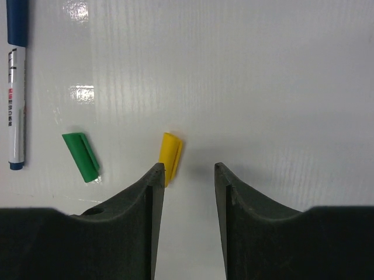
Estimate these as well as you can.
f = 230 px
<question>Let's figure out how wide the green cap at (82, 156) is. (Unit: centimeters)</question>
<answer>Approximately 1.5 centimeters.</answer>
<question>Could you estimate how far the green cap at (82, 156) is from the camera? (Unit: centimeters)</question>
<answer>Approximately 17.5 centimeters.</answer>
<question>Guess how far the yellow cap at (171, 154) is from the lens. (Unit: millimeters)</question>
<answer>Approximately 164 millimeters.</answer>
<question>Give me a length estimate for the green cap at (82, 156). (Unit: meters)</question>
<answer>Approximately 0.040 meters.</answer>
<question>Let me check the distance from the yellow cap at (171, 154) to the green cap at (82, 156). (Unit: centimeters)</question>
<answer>Approximately 7.0 centimeters.</answer>
